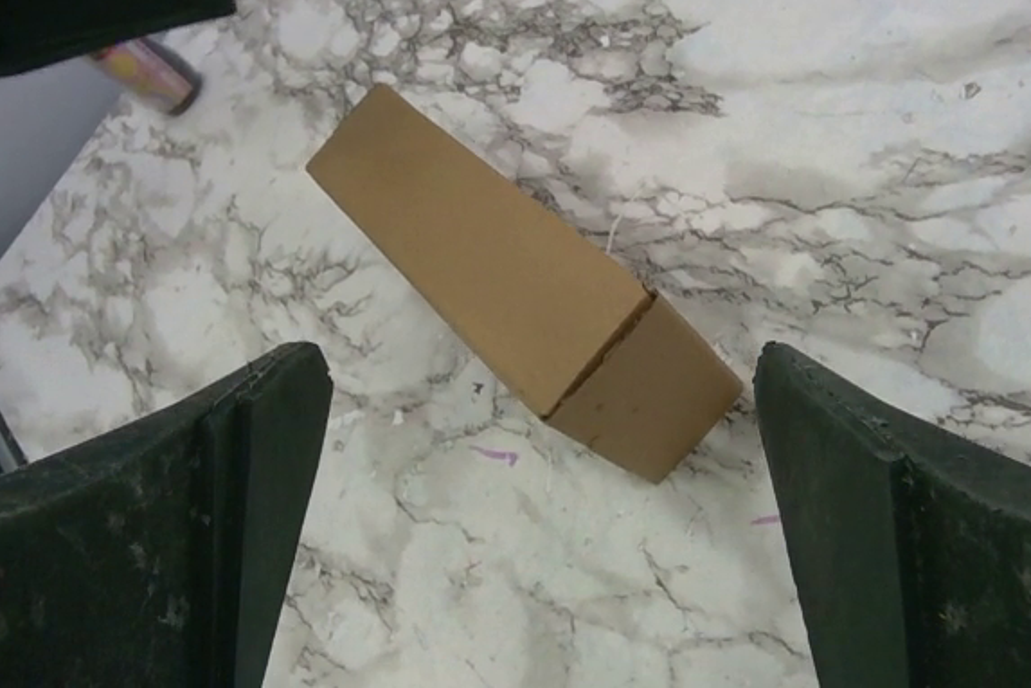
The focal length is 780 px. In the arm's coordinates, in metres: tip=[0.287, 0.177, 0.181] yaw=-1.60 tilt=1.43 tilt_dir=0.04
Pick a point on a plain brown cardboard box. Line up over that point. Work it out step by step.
Plain brown cardboard box: pixel (591, 346)
Where the gripper would land: (766, 530)
Offset right in the image ≈ -0.023 m
Offset up in the image ≈ 0.037 m
Image right, in the arm's axes = (cos(yaw), sin(yaw)) = (cos(-1.60), sin(-1.60)) = (-0.029, -1.000)
Image up, in the arm's axes = (-sin(yaw), cos(yaw)) = (1.000, -0.029)
Move = offset right × image right + offset up × image up = -0.023 × (-0.029, -1.000) + 0.037 × (1.000, -0.029) = (0.038, 0.022) m
Target = tip + move = (0.287, 0.177) + (0.038, 0.022) = (0.325, 0.199) m
Length of the move = √(0.038² + 0.022²) = 0.044 m
Lined up already (within 0.02 m)? 0.044 ≥ 0.02, so no
